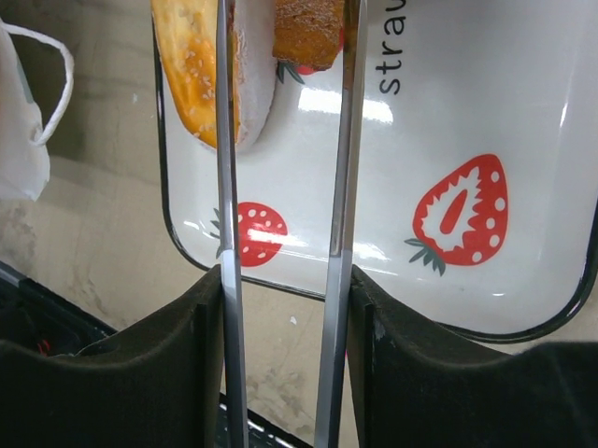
To tow the strawberry-print white tray at pixel column 505, row 81 further from the centre of the photo, which side of it should the rope be tied to, right or left?
=> Right.
If we cropped this photo down to only its left half, would the part of the strawberry-print white tray at pixel column 505, row 81 still be in it?
=> No.
